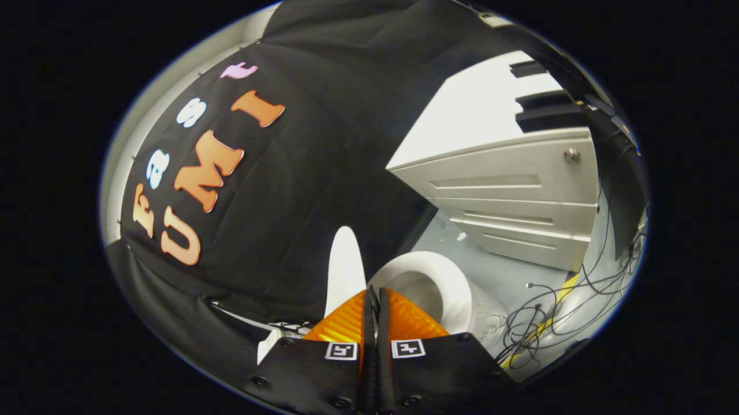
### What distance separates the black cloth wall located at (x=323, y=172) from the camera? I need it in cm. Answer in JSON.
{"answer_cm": 95.3}

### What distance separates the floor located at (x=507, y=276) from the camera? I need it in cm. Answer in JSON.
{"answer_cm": 62.4}

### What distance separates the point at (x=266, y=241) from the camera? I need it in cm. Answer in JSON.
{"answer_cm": 89.8}

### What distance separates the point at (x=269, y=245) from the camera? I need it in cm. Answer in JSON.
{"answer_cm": 90.9}

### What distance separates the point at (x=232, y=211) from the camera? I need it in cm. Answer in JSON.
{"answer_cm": 79.0}

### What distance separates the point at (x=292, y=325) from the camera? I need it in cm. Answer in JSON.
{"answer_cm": 113.5}

